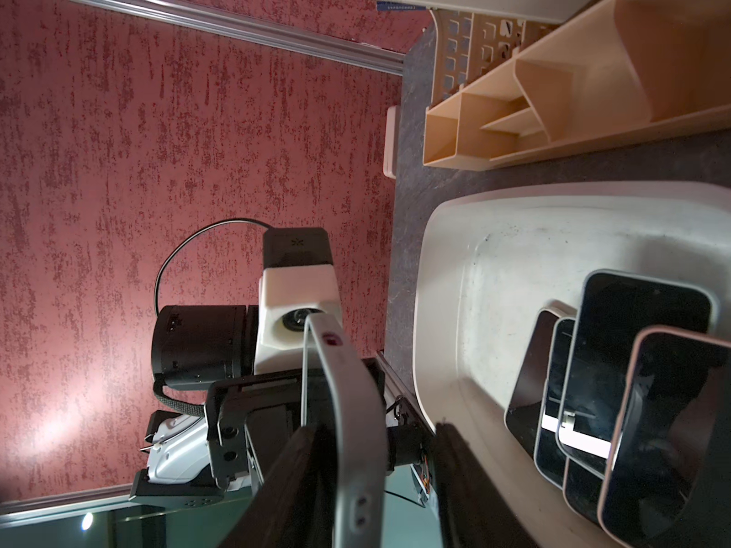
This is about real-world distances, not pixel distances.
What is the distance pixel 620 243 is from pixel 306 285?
0.899 feet

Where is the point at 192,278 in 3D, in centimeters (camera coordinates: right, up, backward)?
(-41.5, -0.9, -75.0)

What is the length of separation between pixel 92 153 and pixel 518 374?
0.885 metres

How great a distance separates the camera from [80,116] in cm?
64.4

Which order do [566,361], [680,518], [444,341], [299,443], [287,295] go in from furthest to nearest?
1. [444,341]
2. [566,361]
3. [680,518]
4. [287,295]
5. [299,443]

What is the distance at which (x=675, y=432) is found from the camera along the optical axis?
0.190 meters

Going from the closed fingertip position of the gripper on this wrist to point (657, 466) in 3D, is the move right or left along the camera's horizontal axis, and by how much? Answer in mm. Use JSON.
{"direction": "right", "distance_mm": 188}

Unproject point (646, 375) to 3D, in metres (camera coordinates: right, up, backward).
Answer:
(0.187, -0.063, -0.200)

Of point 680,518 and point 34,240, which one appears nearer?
point 680,518

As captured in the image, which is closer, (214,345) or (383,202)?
(214,345)

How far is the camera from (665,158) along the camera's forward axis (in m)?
0.225

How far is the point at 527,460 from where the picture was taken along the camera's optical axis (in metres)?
0.333

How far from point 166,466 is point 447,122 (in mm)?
508

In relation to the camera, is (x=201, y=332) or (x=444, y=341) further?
(x=444, y=341)

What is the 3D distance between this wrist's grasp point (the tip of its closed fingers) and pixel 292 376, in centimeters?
10.1

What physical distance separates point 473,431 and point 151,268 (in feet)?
2.426

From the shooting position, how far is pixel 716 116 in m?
0.171

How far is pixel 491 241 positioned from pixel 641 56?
0.801 ft

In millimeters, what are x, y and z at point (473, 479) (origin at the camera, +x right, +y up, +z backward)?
(25, -45, -72)

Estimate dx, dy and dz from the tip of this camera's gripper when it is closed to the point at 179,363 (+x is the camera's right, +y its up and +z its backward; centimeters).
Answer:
(-13.2, -0.9, -12.2)

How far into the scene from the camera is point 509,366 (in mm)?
378

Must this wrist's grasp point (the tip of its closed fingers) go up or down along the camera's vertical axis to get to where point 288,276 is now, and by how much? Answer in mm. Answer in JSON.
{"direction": "up", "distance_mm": 48}

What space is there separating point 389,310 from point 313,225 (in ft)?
0.934

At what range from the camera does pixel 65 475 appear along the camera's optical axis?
29.30 inches

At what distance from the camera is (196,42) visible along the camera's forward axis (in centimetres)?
67.3

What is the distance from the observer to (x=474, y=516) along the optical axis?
0.219 feet

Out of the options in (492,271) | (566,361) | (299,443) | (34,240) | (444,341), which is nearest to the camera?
(299,443)
